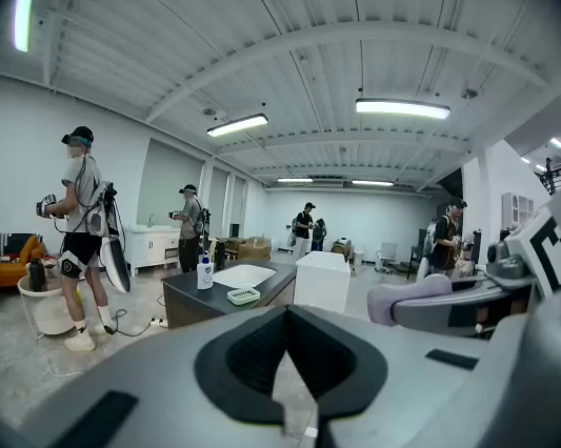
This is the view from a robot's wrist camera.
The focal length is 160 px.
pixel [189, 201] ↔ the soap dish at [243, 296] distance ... 2.04 m
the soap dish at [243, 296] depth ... 0.59 m
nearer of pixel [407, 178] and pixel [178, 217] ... pixel [178, 217]
